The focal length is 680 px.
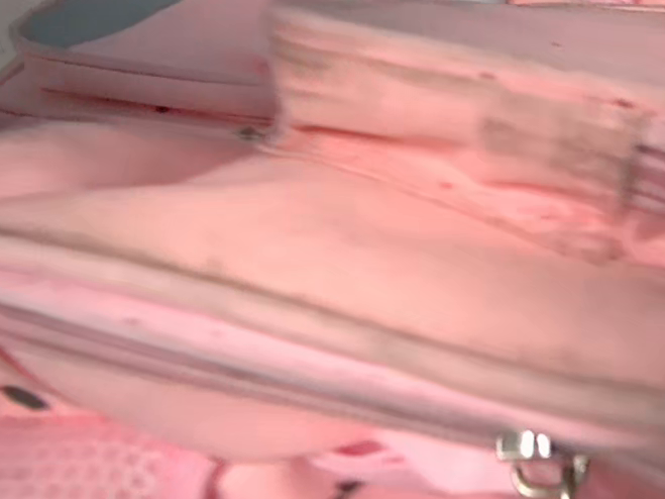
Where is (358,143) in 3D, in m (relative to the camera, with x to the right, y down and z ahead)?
(0.005, -0.016, 0.116)

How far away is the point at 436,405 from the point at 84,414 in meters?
0.07

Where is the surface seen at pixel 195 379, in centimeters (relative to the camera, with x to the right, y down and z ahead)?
(-1.7, 1.7, 11.4)

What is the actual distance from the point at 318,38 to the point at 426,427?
0.191 feet

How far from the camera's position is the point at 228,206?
11.3cm

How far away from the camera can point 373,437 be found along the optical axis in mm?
112

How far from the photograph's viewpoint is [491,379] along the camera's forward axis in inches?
3.55

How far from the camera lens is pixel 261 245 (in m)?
0.11

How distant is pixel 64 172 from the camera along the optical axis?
131 mm

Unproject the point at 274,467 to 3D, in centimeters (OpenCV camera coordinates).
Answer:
(-0.7, 3.3, 12.6)

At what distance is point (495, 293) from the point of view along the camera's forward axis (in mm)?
97

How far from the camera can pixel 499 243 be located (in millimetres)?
102

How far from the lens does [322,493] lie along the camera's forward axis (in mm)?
124

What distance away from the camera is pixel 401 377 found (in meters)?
0.10
